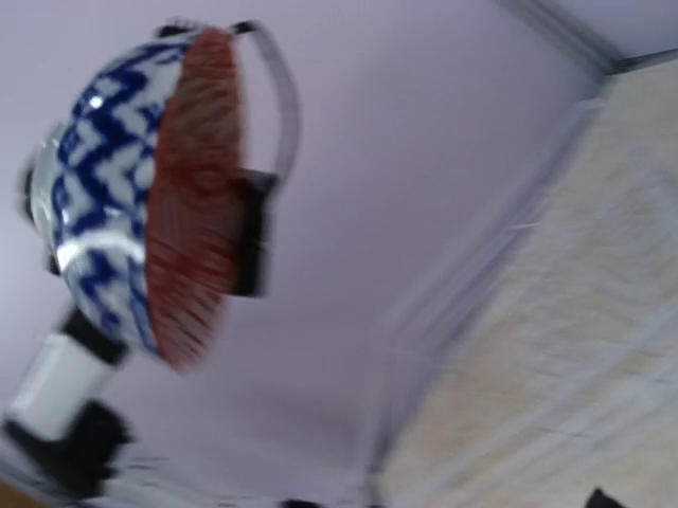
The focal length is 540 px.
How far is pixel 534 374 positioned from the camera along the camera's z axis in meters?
0.572

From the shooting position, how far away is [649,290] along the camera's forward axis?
46.6cm

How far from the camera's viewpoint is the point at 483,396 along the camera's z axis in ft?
2.117

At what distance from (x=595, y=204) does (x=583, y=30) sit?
0.973 ft

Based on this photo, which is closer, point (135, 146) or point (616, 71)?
point (135, 146)

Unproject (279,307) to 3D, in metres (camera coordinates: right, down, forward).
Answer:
(-0.078, 0.075, 0.764)

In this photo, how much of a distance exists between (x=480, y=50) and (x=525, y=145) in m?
0.156

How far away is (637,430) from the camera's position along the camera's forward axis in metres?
0.394

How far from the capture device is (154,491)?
1.837ft

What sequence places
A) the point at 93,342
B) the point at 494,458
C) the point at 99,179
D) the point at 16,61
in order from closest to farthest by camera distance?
the point at 99,179, the point at 93,342, the point at 494,458, the point at 16,61

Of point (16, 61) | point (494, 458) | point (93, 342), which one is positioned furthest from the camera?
point (16, 61)

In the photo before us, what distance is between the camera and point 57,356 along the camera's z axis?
1.371 ft

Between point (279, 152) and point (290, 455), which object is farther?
point (290, 455)

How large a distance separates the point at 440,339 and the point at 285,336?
23.2 centimetres

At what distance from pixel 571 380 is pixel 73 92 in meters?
0.689

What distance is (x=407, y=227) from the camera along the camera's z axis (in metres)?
0.770

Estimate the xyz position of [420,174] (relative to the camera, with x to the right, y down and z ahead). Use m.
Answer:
(0.123, -0.115, 0.760)

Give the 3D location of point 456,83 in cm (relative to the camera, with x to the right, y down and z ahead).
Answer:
(17.6, -24.7, 74.7)

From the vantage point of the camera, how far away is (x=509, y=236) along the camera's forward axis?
789 millimetres

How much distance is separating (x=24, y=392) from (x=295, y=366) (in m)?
0.397

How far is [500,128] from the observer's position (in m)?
0.764

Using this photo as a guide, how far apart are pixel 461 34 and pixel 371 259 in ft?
1.159

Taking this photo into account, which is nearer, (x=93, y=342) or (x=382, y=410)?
(x=93, y=342)
